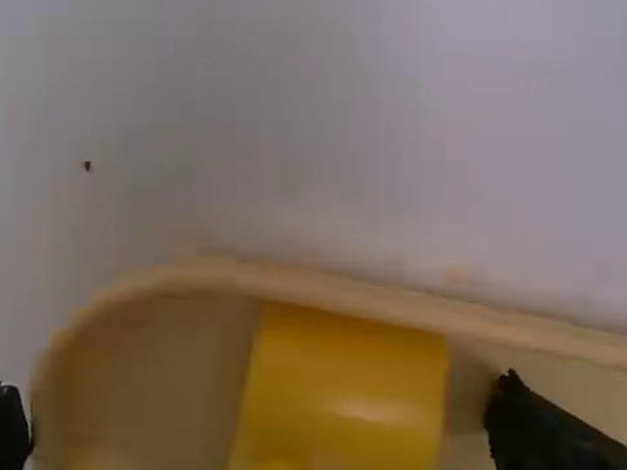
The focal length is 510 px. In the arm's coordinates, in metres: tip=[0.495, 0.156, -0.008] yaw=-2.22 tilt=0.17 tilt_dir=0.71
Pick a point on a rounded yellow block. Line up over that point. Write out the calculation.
Rounded yellow block: at (342, 396)
Where the gripper would land: (250, 414)
Offset right in the image ≈ 0.015 m
Offset up in the image ≈ 0.015 m
Image right, in the arm's axes = (cos(yaw), sin(yaw)) = (cos(-2.22), sin(-2.22)) = (-0.605, -0.797)
Image up, in the arm's axes = (-sin(yaw), cos(yaw)) = (0.797, -0.605)
Move = offset right · image right + offset up · image up = 0.015 · (-0.605, -0.797) + 0.015 · (0.797, -0.605) = (0.003, -0.021) m
Target = tip + move = (0.495, 0.156) + (0.003, -0.021) = (0.498, 0.135) m
Distance to move = √(0.003² + (-0.021)²) = 0.021 m
Lined up before moving (within 0.02 m)? 0.021 ≥ 0.02, so no
